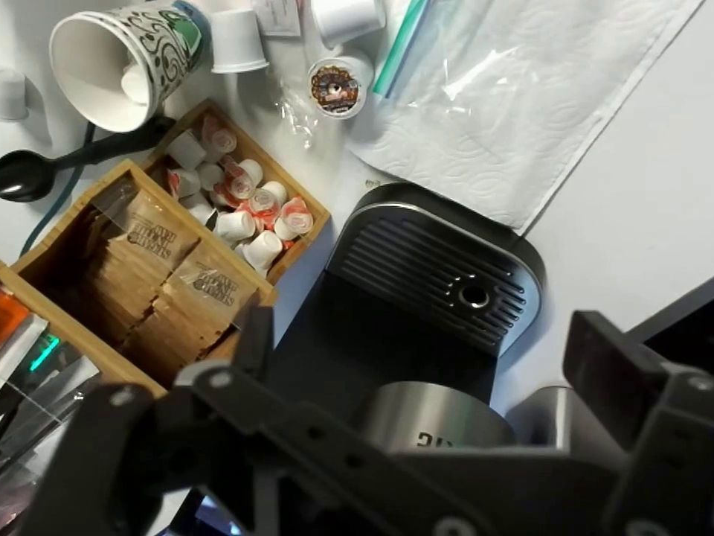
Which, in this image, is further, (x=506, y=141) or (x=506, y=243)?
(x=506, y=243)

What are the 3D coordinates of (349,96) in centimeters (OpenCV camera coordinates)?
(-0.6, -13.8, 44.0)

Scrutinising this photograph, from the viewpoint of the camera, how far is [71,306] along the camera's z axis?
48.5 centimetres

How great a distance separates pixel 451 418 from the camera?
34.9 cm

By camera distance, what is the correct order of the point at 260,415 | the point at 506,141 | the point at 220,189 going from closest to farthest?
the point at 260,415 < the point at 506,141 < the point at 220,189

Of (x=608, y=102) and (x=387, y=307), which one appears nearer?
(x=608, y=102)

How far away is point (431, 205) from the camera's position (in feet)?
1.63

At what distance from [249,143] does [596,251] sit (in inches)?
13.41

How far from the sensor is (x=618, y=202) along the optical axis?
467 millimetres

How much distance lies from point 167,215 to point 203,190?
118mm

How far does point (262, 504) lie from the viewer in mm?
96

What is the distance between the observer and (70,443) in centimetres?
9.1

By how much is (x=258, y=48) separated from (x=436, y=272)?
25.6 centimetres

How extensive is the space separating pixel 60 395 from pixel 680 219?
0.49 meters

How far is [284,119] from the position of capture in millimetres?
518

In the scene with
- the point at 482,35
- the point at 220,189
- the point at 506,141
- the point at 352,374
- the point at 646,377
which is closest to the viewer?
the point at 646,377

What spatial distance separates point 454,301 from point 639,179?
0.19m

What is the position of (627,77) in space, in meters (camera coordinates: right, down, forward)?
(0.193, -0.137, 0.409)

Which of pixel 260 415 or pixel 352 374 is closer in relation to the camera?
pixel 260 415

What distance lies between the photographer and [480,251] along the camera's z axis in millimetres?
496

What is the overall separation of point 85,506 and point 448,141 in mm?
438

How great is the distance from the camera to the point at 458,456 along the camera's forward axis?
0.318 ft

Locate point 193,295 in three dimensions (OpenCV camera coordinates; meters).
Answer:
(-0.132, 0.023, 0.432)
